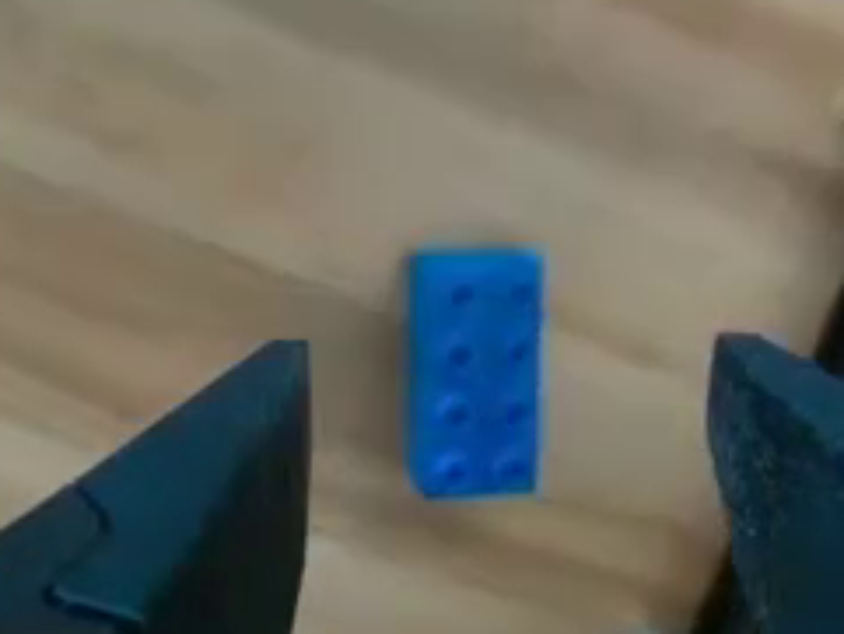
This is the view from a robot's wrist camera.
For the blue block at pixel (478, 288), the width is 3.5 cm.
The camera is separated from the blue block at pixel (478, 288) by 30.0 cm.
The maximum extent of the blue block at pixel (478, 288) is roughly 6.6 cm.
